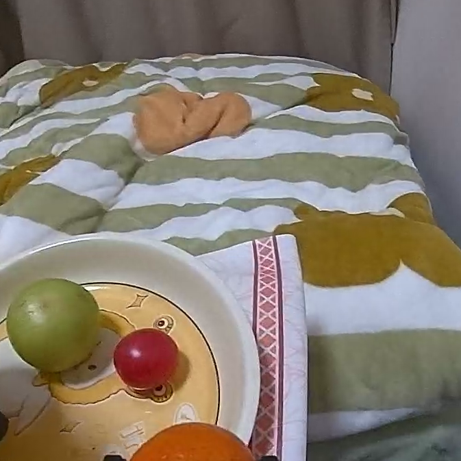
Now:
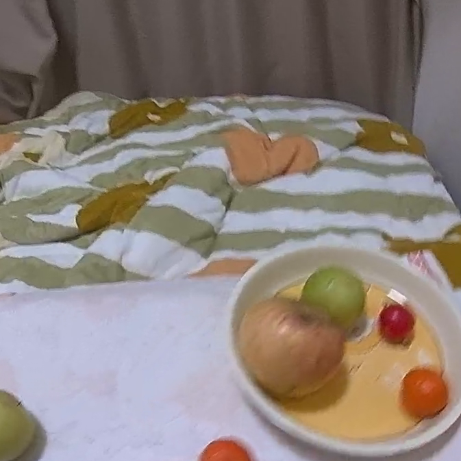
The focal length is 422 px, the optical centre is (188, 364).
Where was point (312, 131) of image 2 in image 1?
[249, 88]
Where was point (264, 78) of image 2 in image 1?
[221, 35]
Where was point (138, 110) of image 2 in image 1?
[75, 76]
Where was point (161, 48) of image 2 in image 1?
[108, 10]
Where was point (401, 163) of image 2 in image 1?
[353, 121]
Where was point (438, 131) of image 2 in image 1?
[417, 87]
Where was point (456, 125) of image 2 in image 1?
[434, 80]
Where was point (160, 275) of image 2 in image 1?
hidden
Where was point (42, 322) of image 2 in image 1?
out of view
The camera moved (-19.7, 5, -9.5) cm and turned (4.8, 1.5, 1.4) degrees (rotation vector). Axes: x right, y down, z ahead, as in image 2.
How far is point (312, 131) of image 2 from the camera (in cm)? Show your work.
In image 1: (249, 88)
Lens distortion: too large to triangulate
Depth ~ 85.3 cm
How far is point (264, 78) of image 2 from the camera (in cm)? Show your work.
In image 1: (221, 35)
Lens distortion: too large to triangulate
Depth ~ 112.3 cm
